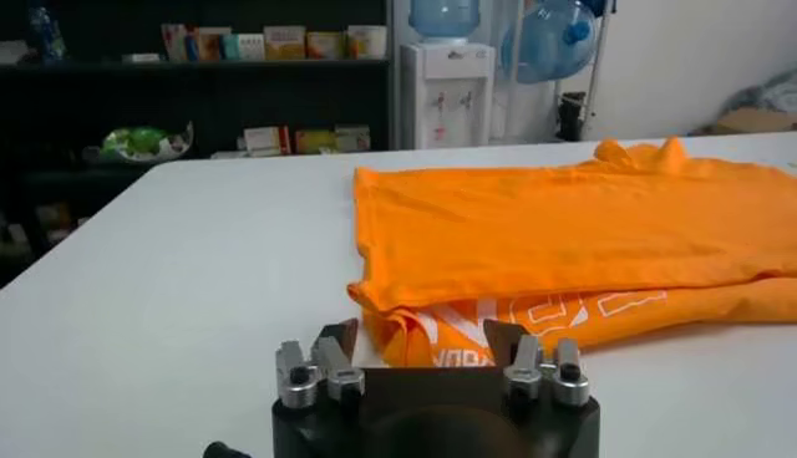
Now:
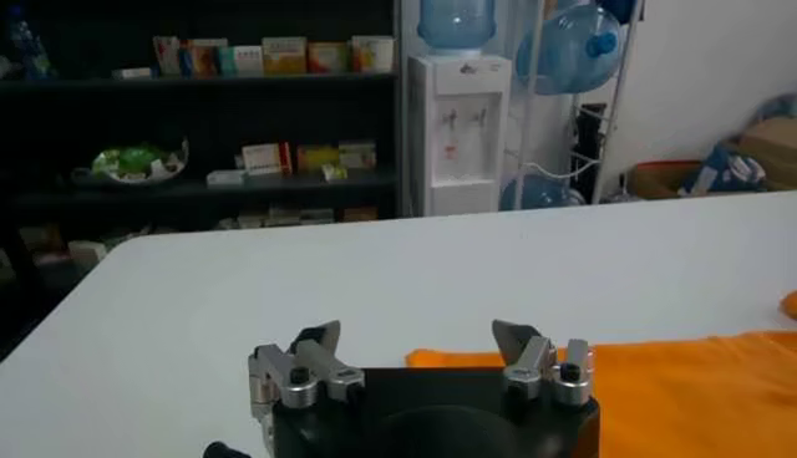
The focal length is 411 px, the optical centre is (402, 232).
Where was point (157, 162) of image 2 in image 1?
[164, 141]
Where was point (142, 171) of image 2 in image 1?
[150, 150]
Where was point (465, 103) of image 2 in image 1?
[452, 87]
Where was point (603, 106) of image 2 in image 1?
[582, 94]
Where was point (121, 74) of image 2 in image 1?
[131, 58]
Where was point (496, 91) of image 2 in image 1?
[481, 76]
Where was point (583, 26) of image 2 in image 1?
[561, 18]
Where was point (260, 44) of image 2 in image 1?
[262, 32]
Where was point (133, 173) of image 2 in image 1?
[141, 152]
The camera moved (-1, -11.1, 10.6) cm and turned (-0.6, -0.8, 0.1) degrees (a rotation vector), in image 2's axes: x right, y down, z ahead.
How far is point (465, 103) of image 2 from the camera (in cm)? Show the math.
Match in image 1: (452, 87)
Lens distortion: small
Corrected for the turn = (452, 87) rotated by (0.6, 0.8, -0.1) degrees = (458, 82)
Disparity in y = 82 - 103 = -21 px
Pixels from centre = 82 - 232 = -150 px
Depth = (focal length * move down - pixels from centre * move ahead) / disparity = (411 * (-11.1) - (-150) * 10.6) / (-21) = (-4562.1 - (-1590)) / (-21) = -2972.1 / (-21) = 141.5 cm
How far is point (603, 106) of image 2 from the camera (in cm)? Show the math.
Match in image 1: (582, 94)
Lens distortion: small
Corrected for the turn = (582, 94) rotated by (0.6, 0.8, -0.1) degrees = (589, 88)
Disparity in y = 88 - 106 = -18 px
Pixels from centre = 88 - 232 = -144 px
Depth = (focal length * move down - pixels from centre * move ahead) / disparity = (411 * (-11.1) - (-144) * 10.6) / (-18) = (-4562.1 - (-1526.4)) / (-18) = -3035.7 / (-18) = 168.6 cm
